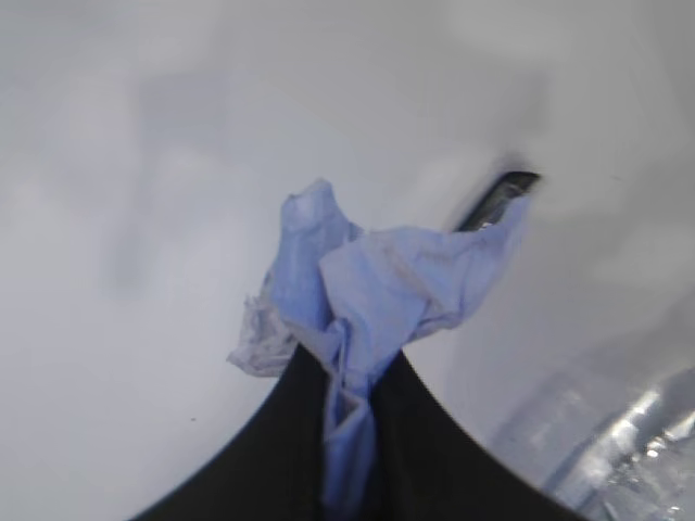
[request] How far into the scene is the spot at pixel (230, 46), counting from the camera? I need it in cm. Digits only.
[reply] 20.4
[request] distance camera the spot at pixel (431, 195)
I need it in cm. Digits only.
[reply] 21.5
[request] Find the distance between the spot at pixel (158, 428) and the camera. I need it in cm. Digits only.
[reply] 22.0
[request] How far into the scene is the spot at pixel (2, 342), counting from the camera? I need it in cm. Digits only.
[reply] 21.2
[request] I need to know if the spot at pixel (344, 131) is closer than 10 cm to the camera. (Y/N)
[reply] N
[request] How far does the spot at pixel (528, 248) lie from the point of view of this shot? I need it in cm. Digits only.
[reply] 22.0
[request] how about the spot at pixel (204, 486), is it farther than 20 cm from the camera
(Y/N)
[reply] N
